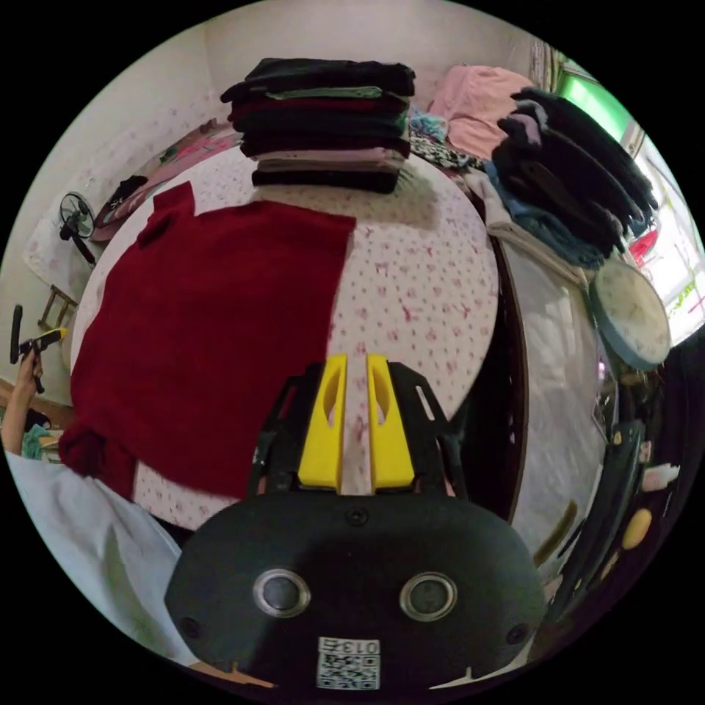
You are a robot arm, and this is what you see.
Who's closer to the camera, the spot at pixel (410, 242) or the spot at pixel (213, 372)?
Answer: spot at pixel (213, 372)
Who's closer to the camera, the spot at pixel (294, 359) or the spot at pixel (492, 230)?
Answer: spot at pixel (294, 359)
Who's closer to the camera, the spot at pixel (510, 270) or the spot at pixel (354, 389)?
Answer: spot at pixel (354, 389)
